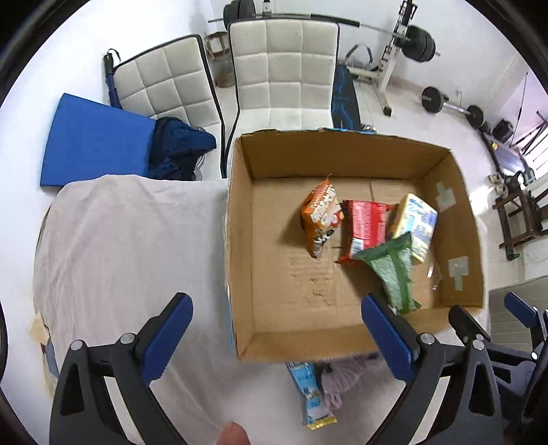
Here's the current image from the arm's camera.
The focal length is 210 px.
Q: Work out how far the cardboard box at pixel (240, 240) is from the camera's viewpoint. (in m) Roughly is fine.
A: about 0.26 meters
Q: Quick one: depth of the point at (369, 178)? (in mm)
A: about 349 millimeters
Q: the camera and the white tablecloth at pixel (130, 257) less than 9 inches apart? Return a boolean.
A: false
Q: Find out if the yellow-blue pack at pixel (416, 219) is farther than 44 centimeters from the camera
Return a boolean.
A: false
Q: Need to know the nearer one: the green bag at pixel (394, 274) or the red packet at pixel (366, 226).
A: the green bag
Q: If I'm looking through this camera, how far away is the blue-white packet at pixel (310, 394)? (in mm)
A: about 255 millimeters
